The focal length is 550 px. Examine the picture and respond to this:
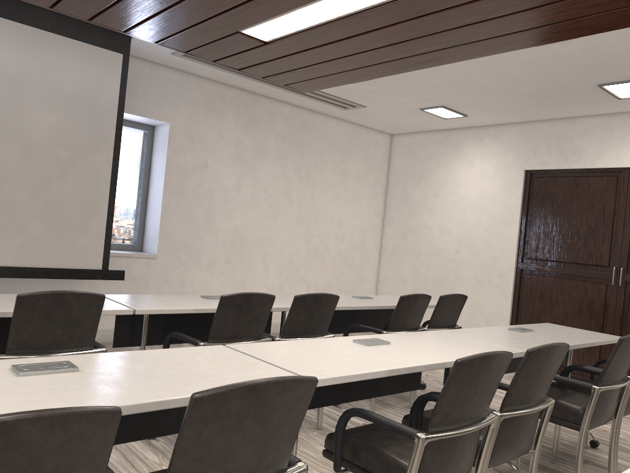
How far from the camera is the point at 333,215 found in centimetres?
756

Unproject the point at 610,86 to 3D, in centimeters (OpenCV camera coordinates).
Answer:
(270, -137, 500)

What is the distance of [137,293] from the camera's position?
575cm

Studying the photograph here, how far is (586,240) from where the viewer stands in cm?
607

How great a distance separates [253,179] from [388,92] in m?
1.91

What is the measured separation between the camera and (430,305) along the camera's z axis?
4.85 m

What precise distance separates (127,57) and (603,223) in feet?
16.9

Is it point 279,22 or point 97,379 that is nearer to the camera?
point 97,379

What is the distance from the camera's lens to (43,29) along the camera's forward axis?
4.42 metres

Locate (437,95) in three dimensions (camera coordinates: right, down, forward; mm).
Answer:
(1327, -1522, 5898)

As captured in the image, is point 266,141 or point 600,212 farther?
point 266,141

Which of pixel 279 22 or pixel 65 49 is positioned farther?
pixel 65 49

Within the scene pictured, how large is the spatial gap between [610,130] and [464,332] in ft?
12.6

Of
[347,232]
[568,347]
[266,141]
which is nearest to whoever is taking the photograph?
[568,347]

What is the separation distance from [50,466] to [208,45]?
122 inches

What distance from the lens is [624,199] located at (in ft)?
19.0

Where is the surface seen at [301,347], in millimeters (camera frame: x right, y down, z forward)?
(-59, 497, 2449)

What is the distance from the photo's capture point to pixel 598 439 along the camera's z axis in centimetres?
404

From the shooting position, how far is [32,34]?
4367 mm

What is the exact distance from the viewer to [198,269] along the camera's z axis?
621cm

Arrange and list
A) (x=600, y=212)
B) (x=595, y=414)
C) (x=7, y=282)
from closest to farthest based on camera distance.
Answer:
(x=595, y=414) < (x=7, y=282) < (x=600, y=212)

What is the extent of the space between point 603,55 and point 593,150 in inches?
78.0

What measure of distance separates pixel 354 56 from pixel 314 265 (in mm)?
4168
